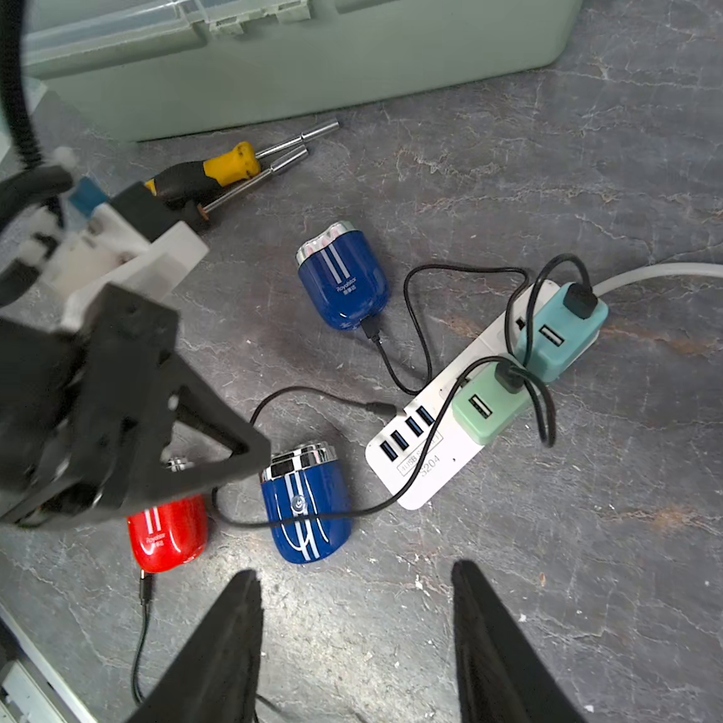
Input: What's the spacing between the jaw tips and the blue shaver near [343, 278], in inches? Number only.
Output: 9.1
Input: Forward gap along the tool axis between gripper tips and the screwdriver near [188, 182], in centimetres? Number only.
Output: 32.0
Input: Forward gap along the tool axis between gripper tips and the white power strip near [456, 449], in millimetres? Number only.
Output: 149
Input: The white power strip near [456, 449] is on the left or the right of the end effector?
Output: right
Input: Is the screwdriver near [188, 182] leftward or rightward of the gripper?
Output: left
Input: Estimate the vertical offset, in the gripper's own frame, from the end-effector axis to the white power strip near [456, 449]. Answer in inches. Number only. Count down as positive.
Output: 2.8
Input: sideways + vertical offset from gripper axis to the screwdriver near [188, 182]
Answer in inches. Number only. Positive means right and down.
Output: -5.6, -2.3
